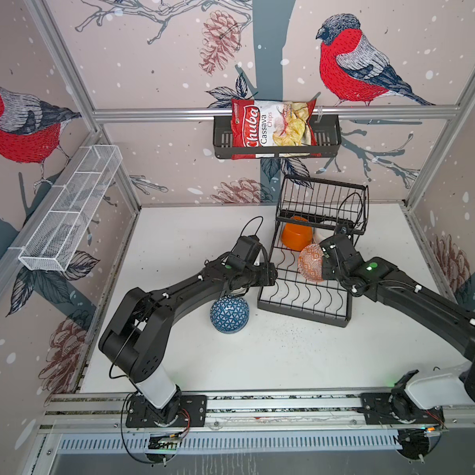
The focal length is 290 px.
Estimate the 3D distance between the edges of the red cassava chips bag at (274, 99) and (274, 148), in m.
0.14
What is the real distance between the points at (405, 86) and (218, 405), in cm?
109.4
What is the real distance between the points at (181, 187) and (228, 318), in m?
0.60
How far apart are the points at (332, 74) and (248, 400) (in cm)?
98.1
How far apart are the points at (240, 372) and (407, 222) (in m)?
0.89
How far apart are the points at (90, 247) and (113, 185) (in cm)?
27.1
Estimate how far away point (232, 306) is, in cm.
89.6
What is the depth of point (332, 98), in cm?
93.2
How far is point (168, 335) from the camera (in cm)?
48.0
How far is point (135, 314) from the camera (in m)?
0.51
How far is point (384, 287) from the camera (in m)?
0.55
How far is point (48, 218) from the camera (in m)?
0.72
